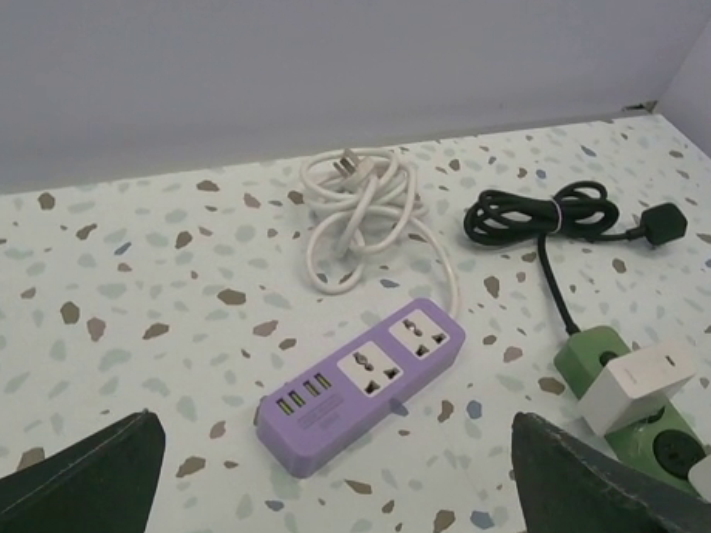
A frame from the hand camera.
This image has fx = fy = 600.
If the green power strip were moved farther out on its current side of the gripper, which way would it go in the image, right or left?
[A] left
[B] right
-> [B]
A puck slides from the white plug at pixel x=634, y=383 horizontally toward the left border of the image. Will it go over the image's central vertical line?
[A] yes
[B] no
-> [A]
